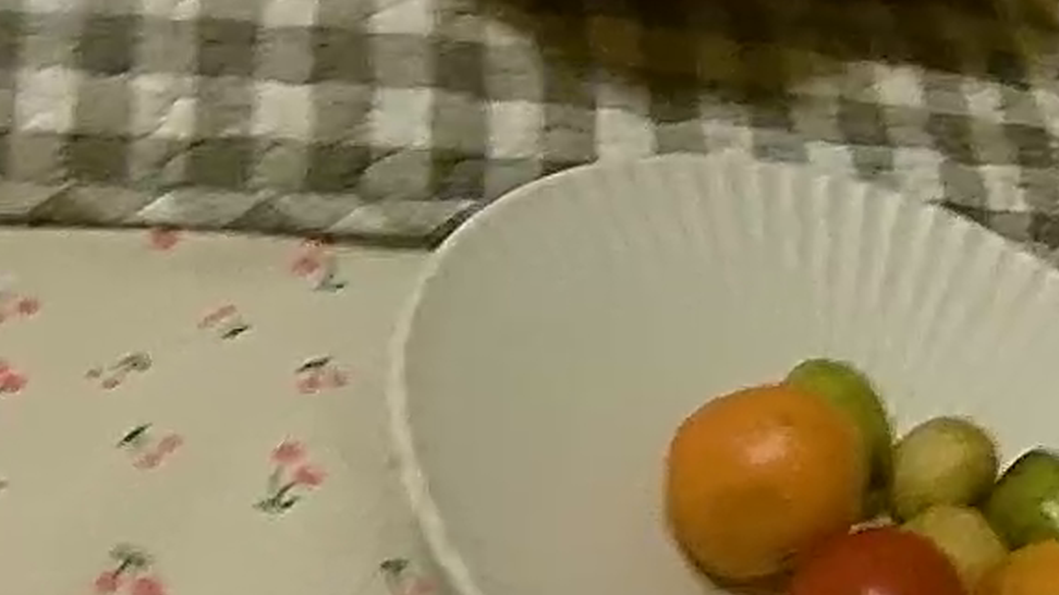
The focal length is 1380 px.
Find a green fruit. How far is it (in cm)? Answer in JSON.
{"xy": [1041, 497], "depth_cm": 27.8}
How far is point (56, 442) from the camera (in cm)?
28.3
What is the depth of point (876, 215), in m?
0.34
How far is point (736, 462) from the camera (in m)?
0.26
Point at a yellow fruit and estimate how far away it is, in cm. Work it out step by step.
Pixel: (764, 472)
Opposite edges: (674, 538), (845, 415)
Apparent span = √((845 - 674)² + (538 - 415)²) = 211 px
True span ≈ 4.2 cm
Depth = focal length × true span / apparent span = 1380 × 4.2 / 211 = 27.5 cm
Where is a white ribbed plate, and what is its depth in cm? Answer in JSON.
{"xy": [610, 296], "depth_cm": 30.9}
